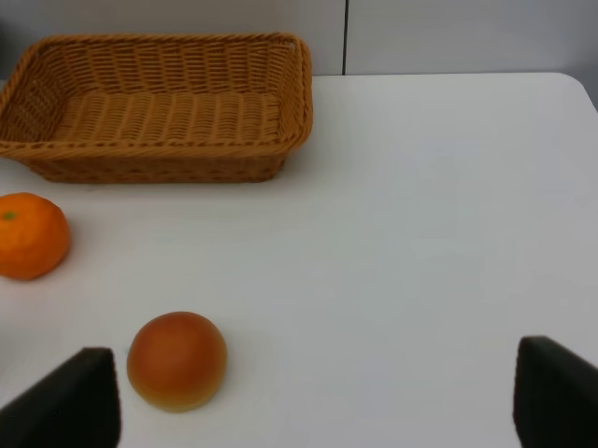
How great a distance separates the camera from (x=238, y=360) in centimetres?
42.0

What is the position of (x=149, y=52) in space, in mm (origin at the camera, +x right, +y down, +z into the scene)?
(-159, -188, 611)

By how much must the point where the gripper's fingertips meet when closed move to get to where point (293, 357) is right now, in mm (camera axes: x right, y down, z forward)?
(-8, 67, 300)

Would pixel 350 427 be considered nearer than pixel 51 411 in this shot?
No

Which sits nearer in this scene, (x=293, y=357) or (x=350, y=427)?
(x=350, y=427)

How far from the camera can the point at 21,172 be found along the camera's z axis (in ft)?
1.888

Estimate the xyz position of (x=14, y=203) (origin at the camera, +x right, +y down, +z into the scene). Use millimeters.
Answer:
(-231, -20, 464)

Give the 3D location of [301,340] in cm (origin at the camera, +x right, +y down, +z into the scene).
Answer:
(0.3, 8.6, 43.0)

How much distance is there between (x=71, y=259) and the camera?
0.494 m

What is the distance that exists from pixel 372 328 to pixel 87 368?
34.7 cm

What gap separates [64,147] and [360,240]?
267mm

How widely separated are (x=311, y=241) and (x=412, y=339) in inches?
4.97

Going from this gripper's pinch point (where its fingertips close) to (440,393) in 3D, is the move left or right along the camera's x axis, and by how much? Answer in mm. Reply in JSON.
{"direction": "right", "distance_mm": 95}

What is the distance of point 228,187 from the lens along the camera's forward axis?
0.551 meters

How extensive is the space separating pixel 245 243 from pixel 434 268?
0.164 metres

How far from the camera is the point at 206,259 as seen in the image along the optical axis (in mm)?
488

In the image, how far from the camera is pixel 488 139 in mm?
588

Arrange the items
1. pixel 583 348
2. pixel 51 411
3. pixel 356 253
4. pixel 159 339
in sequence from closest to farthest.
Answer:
pixel 51 411, pixel 159 339, pixel 583 348, pixel 356 253

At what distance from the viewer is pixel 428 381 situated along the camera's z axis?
0.403 m

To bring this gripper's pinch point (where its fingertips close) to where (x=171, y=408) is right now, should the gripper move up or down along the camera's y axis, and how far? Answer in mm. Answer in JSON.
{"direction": "down", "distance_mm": 91}

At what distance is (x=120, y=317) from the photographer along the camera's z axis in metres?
0.450

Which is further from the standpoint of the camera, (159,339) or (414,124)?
(414,124)

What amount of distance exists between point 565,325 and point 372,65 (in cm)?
37.4

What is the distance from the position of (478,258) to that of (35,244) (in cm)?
36.2

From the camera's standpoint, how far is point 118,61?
2.021 ft

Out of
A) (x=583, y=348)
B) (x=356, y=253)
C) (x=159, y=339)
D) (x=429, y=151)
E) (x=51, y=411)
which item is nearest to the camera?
(x=51, y=411)

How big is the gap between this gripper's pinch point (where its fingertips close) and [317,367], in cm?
30.3
